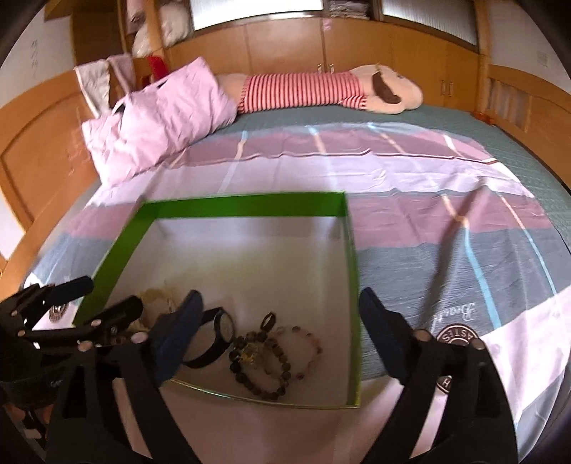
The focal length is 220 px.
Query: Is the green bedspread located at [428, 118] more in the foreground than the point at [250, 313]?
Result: No
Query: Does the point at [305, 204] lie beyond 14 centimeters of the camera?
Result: Yes
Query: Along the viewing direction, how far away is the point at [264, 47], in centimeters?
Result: ~82 centimeters
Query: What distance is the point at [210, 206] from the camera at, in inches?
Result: ~10 inches
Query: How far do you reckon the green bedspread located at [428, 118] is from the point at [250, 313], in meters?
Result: ~0.99 meters
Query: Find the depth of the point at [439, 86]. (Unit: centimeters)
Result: ~82 centimeters
